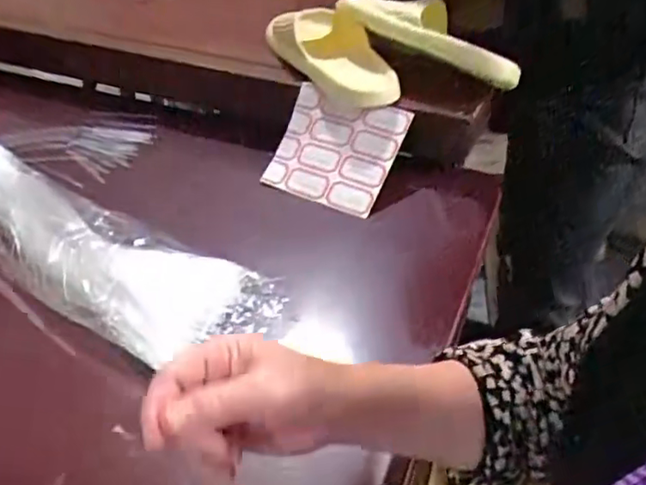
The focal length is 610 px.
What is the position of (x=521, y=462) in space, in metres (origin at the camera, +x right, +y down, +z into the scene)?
(0.134, 0.147, 0.410)

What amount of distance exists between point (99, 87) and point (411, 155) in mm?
505

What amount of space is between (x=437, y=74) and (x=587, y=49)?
185 mm

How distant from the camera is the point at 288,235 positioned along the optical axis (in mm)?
674

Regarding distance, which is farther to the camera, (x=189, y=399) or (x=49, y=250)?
(x=49, y=250)

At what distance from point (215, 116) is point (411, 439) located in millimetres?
605

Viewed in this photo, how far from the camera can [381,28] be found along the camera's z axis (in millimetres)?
701

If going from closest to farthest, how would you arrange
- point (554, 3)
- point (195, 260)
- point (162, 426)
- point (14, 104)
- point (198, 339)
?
point (162, 426)
point (198, 339)
point (195, 260)
point (554, 3)
point (14, 104)

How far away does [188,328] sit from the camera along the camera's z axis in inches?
21.08

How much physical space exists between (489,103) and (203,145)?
355mm

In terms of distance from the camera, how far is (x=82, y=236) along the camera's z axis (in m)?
0.618

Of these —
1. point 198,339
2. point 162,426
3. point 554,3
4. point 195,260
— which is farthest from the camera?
point 554,3

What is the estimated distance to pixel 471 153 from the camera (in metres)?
0.748

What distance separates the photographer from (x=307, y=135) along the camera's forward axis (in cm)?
73.0

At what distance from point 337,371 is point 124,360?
0.235 metres

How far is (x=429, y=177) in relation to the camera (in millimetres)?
719

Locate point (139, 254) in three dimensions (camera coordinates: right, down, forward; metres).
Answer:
(-0.178, 0.011, 0.593)

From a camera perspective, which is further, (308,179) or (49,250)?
(308,179)

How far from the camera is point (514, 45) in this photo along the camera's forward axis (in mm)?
686

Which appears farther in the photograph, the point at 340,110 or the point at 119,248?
the point at 340,110

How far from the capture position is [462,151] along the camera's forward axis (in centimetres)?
73.6

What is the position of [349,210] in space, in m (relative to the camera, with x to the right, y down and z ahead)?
(0.029, -0.036, 0.684)

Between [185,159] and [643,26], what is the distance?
0.582 metres
